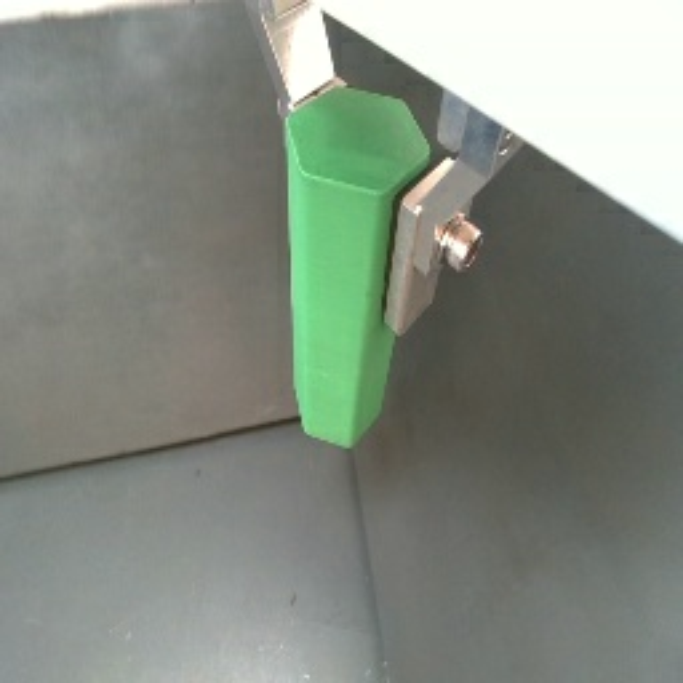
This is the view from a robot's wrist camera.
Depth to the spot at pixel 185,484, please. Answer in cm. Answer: 28.3 centimetres
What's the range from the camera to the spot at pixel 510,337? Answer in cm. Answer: 22.2 centimetres
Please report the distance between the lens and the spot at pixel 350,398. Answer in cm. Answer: 16.5 centimetres
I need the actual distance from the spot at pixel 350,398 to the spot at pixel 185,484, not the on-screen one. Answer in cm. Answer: 16.9 centimetres
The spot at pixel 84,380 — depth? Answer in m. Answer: 0.274 metres
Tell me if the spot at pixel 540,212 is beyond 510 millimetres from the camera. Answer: No
